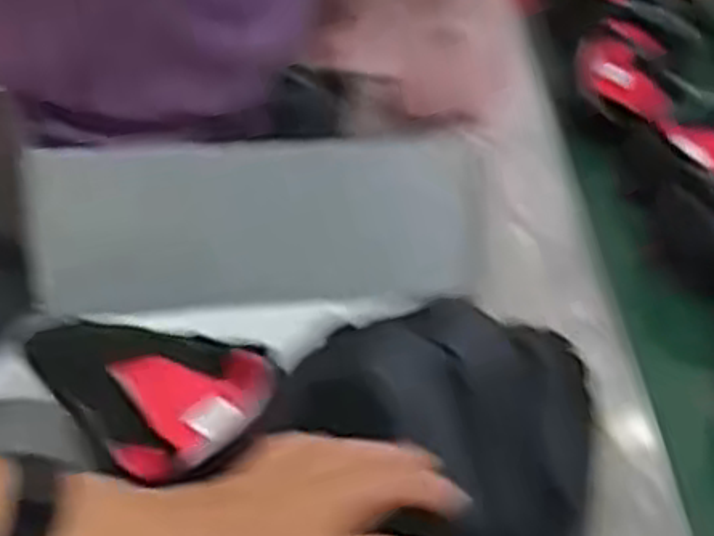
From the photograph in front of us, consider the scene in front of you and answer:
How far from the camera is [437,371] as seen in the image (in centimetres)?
56.3

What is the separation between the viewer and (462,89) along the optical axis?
1366 millimetres

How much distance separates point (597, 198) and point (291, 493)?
886 mm

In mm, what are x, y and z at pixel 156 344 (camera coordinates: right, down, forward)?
(-151, 58, 810)

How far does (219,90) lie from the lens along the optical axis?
97.6 cm

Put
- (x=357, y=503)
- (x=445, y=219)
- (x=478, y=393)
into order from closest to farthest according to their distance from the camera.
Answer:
(x=357, y=503), (x=478, y=393), (x=445, y=219)

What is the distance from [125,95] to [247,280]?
0.238 metres

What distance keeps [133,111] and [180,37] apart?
93mm

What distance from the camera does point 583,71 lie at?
132.8cm

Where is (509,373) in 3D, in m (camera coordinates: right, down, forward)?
(0.084, 0.058, 0.580)

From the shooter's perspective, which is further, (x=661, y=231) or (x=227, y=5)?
(x=661, y=231)

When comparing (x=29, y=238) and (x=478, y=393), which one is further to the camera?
(x=29, y=238)

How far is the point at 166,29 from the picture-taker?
3.127 ft

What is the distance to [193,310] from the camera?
0.882 meters

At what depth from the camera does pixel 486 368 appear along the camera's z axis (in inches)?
22.68

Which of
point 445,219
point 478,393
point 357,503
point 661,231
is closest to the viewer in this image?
point 357,503

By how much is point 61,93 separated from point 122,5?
11.7 centimetres

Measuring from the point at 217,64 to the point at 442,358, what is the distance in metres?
0.487

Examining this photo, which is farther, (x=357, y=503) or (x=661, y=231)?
(x=661, y=231)

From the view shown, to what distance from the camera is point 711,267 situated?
96.1 centimetres

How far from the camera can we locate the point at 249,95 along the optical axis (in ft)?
3.202

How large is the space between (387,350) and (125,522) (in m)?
0.179

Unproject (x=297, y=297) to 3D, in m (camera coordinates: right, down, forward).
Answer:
(-0.049, 0.025, 0.883)
